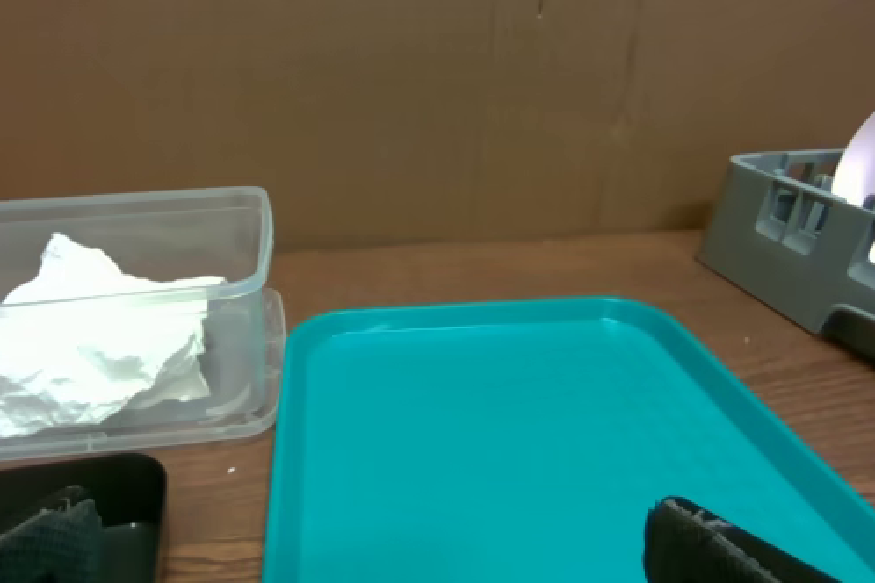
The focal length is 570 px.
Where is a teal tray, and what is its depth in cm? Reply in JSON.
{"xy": [492, 427], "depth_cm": 36.2}
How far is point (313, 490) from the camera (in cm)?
31.8
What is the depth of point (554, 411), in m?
0.375
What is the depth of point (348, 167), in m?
0.574
